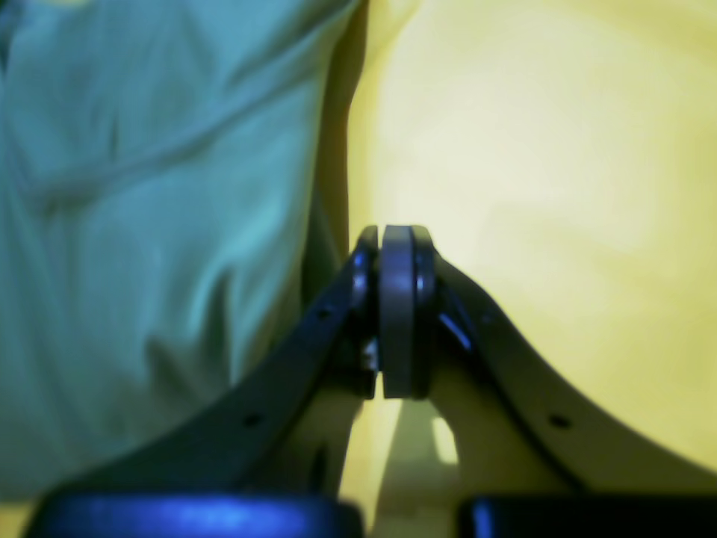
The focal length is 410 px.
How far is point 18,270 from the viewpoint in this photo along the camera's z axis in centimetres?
20.7

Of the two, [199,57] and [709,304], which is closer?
[709,304]

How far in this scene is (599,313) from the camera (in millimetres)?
158

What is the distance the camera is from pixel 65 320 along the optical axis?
0.196m

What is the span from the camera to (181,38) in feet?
0.742

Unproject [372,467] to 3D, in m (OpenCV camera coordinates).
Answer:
(0.006, 0.077, 0.159)

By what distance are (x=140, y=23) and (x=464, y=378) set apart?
263 mm

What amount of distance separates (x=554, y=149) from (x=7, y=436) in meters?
0.270

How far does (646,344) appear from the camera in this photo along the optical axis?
152 mm

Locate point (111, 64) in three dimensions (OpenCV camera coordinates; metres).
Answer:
(-0.133, -0.111, 0.236)

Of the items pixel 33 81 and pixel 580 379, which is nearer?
pixel 580 379

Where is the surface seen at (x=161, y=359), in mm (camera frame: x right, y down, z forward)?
(-81, 37, 179)

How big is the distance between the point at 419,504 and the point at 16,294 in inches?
7.98

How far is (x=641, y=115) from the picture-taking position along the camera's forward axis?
0.179 metres

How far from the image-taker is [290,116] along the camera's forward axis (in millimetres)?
201

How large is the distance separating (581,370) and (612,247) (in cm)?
5.5

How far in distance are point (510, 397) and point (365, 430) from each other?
0.114m

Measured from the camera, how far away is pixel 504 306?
16.5cm

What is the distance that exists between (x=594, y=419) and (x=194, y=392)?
15.8 centimetres

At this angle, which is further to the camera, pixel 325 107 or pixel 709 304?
pixel 325 107

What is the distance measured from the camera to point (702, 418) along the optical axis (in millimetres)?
141
